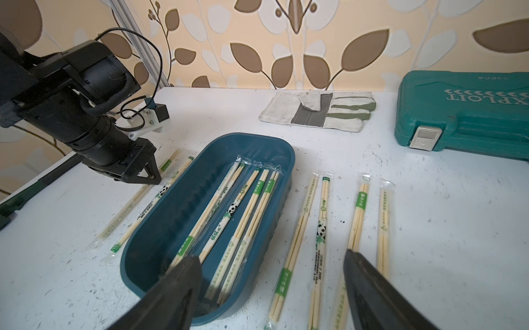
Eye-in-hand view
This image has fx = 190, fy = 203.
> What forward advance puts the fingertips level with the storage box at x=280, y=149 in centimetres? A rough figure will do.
23 centimetres.
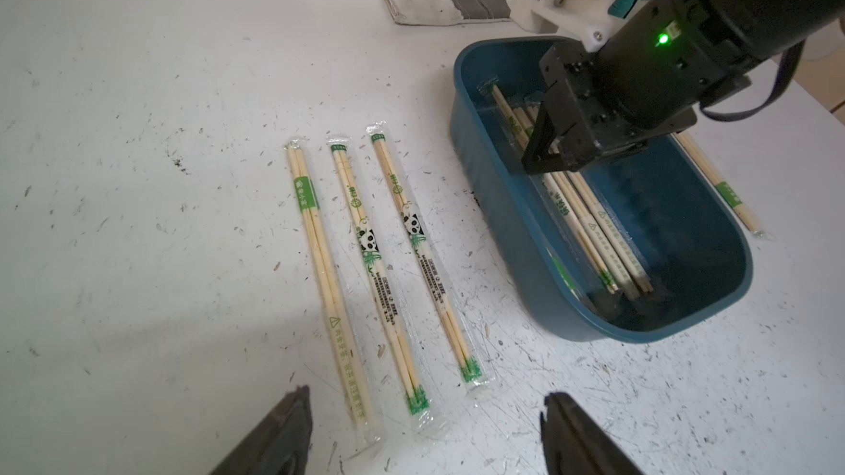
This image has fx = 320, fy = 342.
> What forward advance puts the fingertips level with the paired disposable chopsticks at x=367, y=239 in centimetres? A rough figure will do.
15 centimetres.
